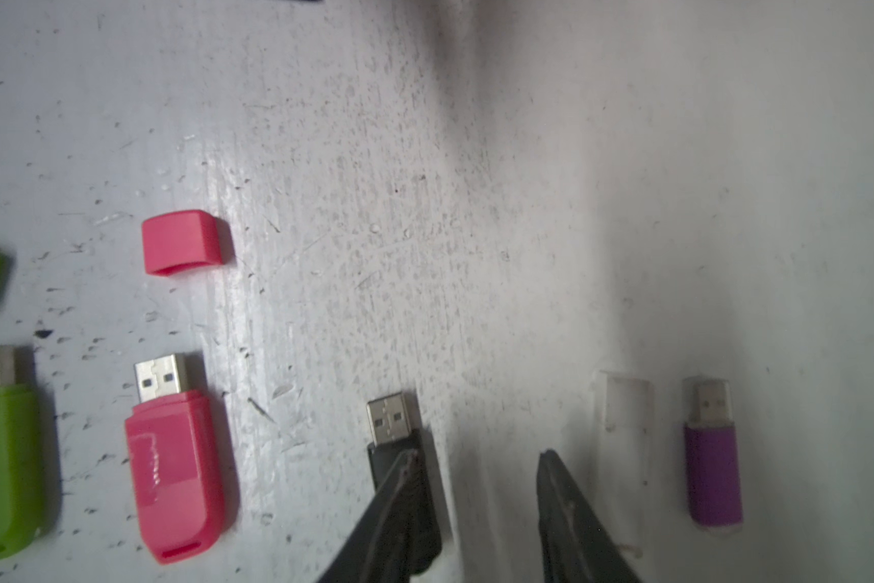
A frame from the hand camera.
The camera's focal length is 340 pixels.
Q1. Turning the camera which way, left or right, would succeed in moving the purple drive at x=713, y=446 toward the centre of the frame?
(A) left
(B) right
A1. (B) right

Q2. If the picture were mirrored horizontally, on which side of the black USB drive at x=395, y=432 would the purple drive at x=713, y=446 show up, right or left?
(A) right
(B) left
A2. (B) left

